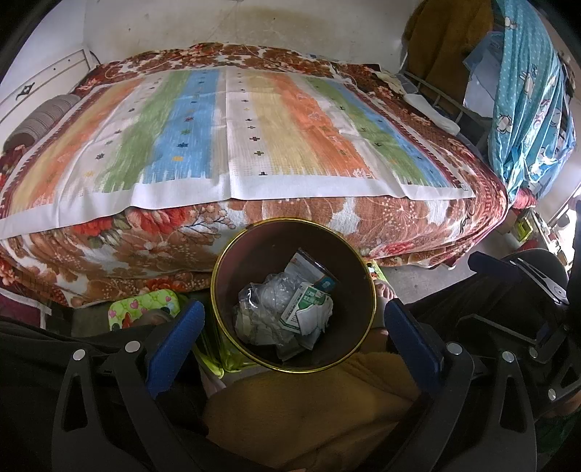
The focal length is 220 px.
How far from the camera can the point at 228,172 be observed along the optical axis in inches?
13.02

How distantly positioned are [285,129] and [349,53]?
117.6cm

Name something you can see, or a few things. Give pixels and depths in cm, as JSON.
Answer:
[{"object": "striped sheet", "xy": [232, 146], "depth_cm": 37.2}, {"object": "trash", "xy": [286, 312], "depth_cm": 41.9}, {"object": "bin", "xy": [292, 295], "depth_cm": 44.3}]

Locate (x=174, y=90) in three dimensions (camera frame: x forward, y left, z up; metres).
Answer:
(0.532, 0.391, 0.493)

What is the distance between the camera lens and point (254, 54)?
0.897 metres

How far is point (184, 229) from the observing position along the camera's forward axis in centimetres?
32.0

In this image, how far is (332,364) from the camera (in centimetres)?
25.4

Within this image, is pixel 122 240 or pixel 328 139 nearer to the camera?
pixel 122 240

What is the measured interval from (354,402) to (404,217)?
374mm

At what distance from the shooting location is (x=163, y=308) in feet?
1.538

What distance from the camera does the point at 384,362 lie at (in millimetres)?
344

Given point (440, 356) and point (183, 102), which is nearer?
point (440, 356)

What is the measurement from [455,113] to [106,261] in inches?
61.08

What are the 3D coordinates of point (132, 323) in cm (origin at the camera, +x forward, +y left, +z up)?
(41.9, 40.2, -20.7)

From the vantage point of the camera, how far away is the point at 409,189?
1.469 feet

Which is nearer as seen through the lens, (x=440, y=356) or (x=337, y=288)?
(x=440, y=356)

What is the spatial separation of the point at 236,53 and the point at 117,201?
1158mm

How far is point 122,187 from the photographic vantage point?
273mm
